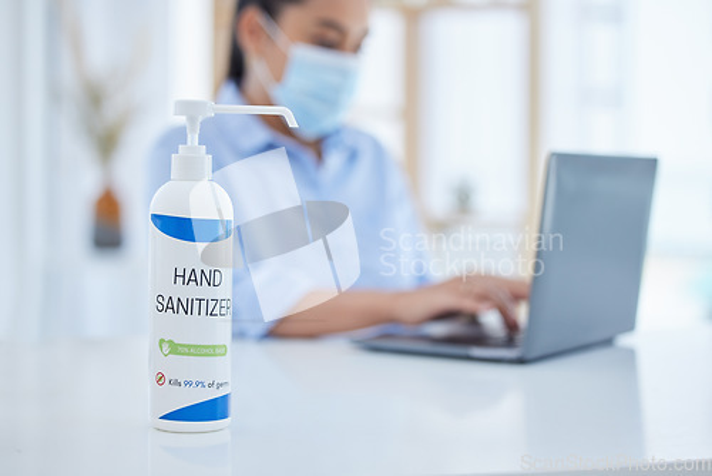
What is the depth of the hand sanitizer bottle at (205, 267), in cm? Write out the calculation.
Opposite edges: (237, 104), (162, 431)
True size: about 19.9 cm
Size in the image = sqrt((237 - 162)^2 + (431 - 104)^2) = 335 px
Focal length: about 1870 px
Depth = focal length * true size / size in the image = 1870 * 19.9 / 335 = 111.1 cm
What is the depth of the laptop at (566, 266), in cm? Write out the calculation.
Opposite edges: (360, 343), (656, 160)
True size: about 27.1 cm
Size in the image = sqrt((656 - 360)^2 + (343 - 160)^2) = 348 px
Depth = focal length * true size / size in the image = 1870 * 27.1 / 348 = 145.6 cm
